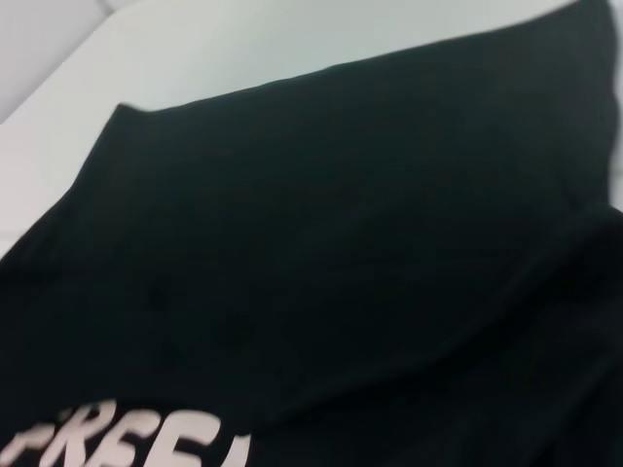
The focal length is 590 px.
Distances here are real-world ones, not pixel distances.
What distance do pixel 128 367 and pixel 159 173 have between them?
0.745 feet

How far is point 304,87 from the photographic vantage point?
1.789 ft

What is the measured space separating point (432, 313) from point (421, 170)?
121mm

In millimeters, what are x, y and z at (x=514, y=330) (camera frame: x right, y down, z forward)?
(90, 43, 272)

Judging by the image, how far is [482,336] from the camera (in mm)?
276

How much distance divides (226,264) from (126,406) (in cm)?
11.0

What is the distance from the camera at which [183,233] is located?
45.2cm

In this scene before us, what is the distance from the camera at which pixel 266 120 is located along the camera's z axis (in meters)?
0.530

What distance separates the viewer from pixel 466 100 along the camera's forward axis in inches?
16.48

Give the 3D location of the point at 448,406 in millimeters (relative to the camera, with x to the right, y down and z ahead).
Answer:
(58, 75, 261)

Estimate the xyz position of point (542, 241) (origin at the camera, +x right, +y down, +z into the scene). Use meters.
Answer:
(0.113, 0.003, 0.299)

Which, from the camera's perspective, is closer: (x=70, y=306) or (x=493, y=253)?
(x=493, y=253)

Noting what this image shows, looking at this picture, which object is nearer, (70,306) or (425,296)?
(425,296)

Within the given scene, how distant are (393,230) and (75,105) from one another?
59.7 centimetres

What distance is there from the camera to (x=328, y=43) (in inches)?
23.41

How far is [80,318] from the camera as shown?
42.4 cm

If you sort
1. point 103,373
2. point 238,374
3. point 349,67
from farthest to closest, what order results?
point 349,67 → point 103,373 → point 238,374

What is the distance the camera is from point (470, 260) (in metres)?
0.310

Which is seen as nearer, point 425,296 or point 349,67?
point 425,296

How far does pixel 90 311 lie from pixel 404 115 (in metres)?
0.270

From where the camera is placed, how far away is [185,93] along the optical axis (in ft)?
2.168

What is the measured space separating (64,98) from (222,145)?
423 millimetres

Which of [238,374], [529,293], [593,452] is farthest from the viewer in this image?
[238,374]
